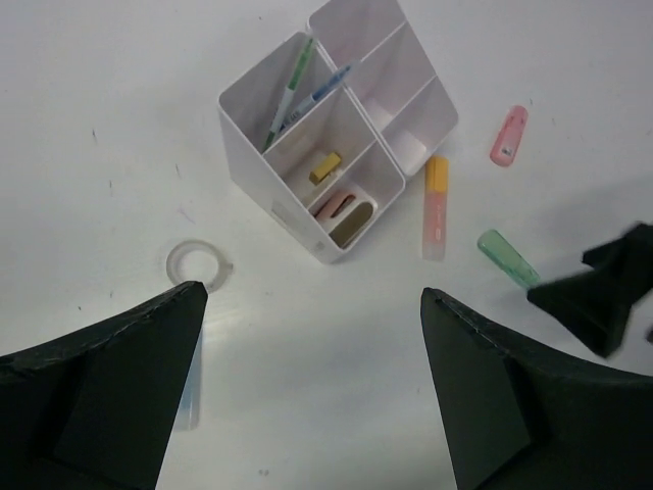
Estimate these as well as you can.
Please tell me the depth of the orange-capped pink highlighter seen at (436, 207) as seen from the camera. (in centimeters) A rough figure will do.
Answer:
43 cm
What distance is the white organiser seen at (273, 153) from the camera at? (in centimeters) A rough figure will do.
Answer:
32 cm
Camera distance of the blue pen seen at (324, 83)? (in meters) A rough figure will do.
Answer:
0.33 m
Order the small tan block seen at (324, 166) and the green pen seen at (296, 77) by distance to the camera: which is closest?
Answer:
The green pen
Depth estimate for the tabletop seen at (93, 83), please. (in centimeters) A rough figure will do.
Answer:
40 cm
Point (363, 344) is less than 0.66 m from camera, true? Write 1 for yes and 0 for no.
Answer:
1
